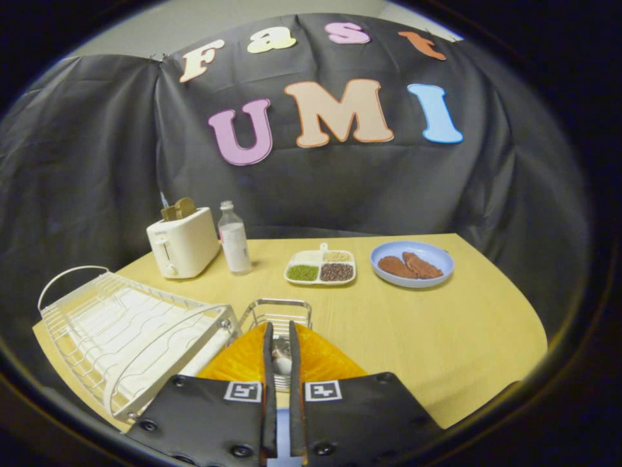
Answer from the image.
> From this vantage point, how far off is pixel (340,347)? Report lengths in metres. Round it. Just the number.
0.26
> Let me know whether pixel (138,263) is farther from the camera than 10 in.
yes
